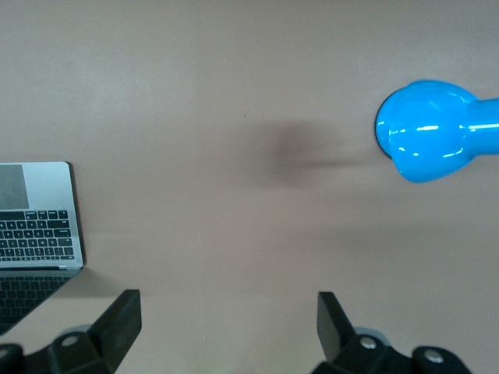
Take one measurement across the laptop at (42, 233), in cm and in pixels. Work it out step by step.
Actual size ≈ 24.6 cm
Opposite edges: (42, 162), (42, 302)
Apparent size = 302 − 162 = 140 px
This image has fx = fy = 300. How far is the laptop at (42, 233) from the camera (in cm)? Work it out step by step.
Depth = focal length × actual size ÷ apparent size = 300 × 24.6 ÷ 140 = 52.7 cm
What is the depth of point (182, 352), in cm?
64.1
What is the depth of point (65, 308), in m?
0.616
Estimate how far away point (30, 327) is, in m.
0.624
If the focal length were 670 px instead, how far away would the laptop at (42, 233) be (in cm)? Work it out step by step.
Depth = focal length × actual size ÷ apparent size = 670 × 24.6 ÷ 140 = 117.7 cm
